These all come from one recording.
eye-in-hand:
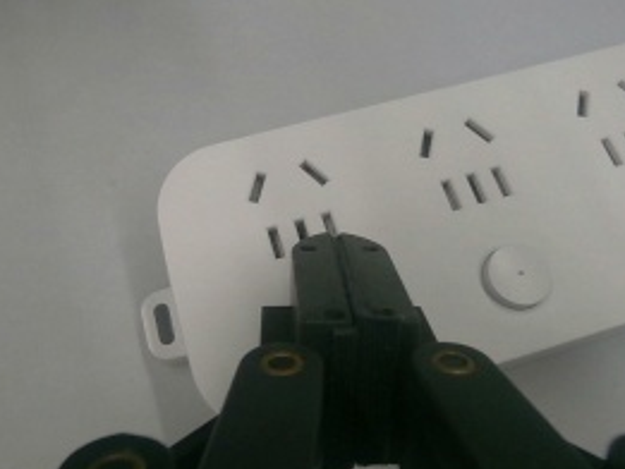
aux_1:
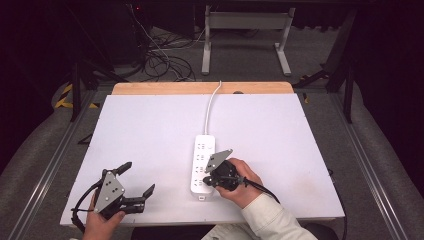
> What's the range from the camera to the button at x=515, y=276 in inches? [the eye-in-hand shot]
4.5 inches
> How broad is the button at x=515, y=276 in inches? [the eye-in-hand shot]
0.6 inches
